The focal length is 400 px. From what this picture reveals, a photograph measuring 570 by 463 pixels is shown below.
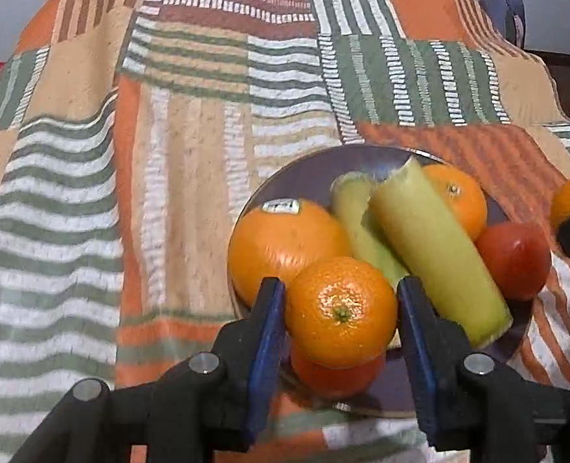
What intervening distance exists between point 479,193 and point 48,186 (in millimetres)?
301

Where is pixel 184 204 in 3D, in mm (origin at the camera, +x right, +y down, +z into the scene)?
(-66, -17, 257)

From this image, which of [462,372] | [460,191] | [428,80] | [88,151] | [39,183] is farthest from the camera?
[428,80]

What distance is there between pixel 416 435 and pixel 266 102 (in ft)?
0.934

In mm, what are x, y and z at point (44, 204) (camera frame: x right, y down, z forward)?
(-177, -14, 252)

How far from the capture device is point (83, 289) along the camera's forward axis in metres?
0.223

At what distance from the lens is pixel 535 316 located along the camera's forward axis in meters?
0.215

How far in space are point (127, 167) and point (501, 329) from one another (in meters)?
0.246

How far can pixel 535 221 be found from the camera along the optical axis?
0.258 metres

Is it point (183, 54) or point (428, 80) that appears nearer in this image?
point (183, 54)

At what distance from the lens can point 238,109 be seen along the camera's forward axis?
324mm

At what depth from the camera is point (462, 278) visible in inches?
7.36

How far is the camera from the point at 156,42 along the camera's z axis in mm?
324

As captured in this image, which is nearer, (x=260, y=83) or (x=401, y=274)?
(x=401, y=274)

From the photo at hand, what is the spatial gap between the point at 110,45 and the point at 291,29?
0.633ft

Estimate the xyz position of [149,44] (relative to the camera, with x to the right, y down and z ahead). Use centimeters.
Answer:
(-12.8, -16.4, 31.8)

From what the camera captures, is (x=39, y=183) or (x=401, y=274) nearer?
(x=401, y=274)

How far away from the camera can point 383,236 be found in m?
0.214

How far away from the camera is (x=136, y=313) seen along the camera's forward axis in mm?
222

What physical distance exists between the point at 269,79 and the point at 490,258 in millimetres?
257

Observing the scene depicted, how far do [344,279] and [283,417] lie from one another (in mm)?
114

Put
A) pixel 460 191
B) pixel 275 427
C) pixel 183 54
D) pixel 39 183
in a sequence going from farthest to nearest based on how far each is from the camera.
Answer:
pixel 183 54, pixel 39 183, pixel 460 191, pixel 275 427

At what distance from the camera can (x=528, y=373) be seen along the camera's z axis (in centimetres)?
19.4
